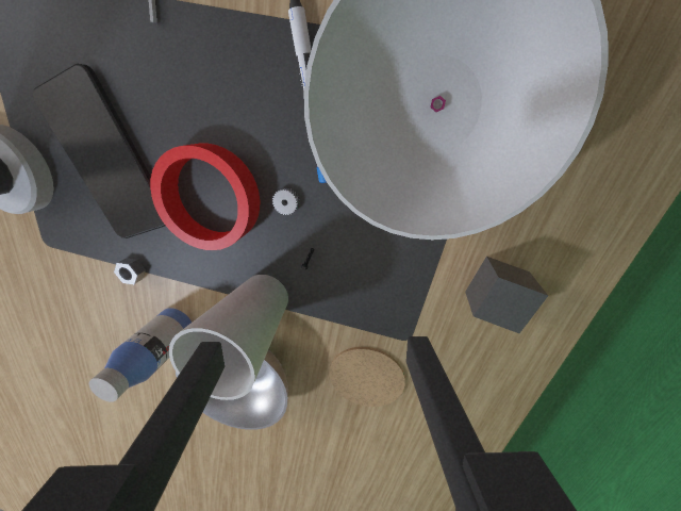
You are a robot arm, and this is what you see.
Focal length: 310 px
Can you measure the nut at (443, 105) to the cube at (504, 295)? 15.2 centimetres
Which is closer: the bowl at (486, 124), the gear at (282, 204)? the bowl
The nut at (443, 105) and the coaster at (367, 376): which one is nearer to the camera? the nut
Work out how far the cup at (239, 326) is from the camera's viewpoint. 24.3 centimetres
So is point (437, 198) further from the camera than 10 centimetres, would you say? True or false? true
